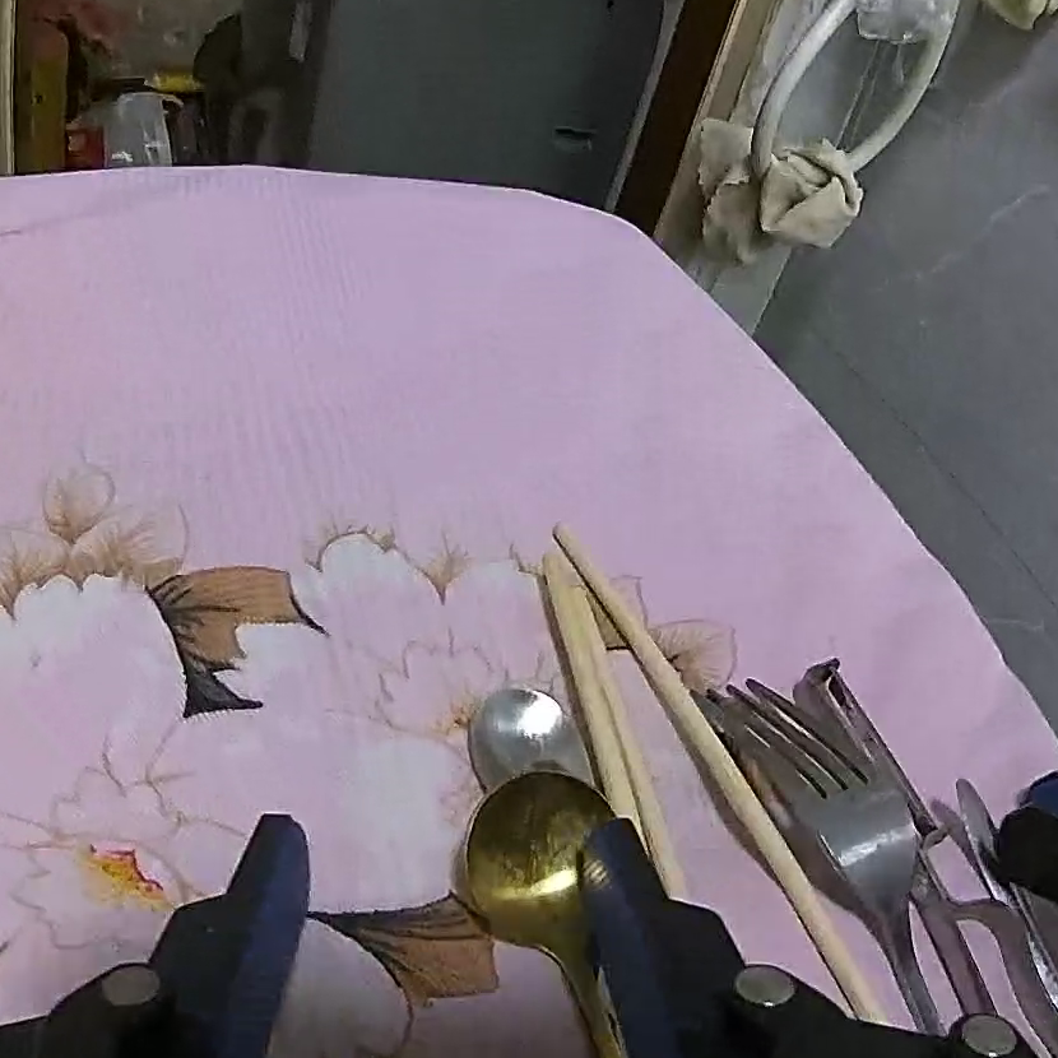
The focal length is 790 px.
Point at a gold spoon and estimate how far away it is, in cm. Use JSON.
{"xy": [537, 853], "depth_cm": 11.9}
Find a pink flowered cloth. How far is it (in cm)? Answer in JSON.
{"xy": [205, 362], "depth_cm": 20.3}
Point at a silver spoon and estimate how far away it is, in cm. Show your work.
Location: (524, 732)
Opposite edges: (466, 742), (578, 733)
Size in the image = √((578 - 466)² + (742 - 733)²) = 112 px
Actual size ≈ 2.2 cm
Depth = focal length × actual size / size in the image = 790 × 2.2 / 112 = 15.5 cm
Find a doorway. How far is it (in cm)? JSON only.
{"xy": [333, 5], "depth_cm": 70.6}
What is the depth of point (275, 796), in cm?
13.0
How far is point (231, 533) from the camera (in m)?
0.165
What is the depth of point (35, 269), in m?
0.214
